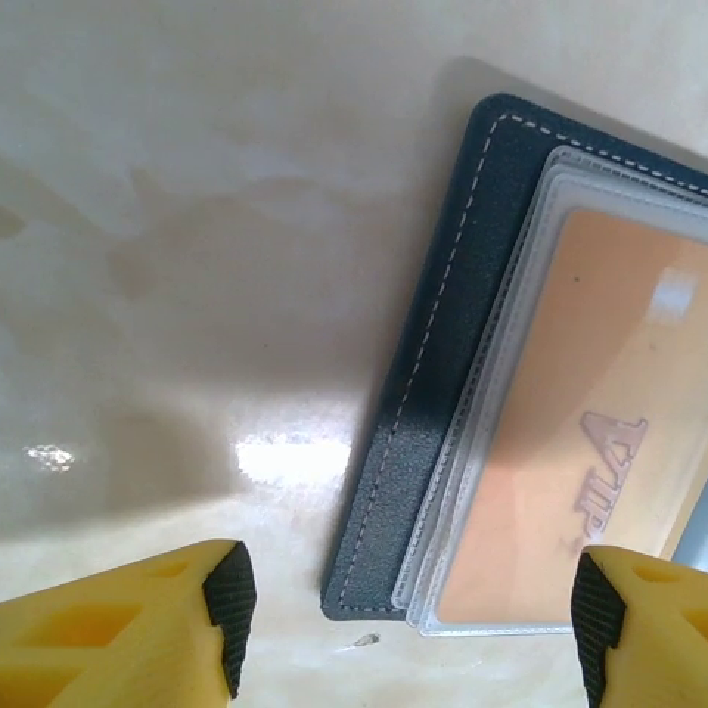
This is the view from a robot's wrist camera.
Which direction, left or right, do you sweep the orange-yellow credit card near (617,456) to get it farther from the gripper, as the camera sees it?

right

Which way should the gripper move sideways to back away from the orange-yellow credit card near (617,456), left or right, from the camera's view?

left

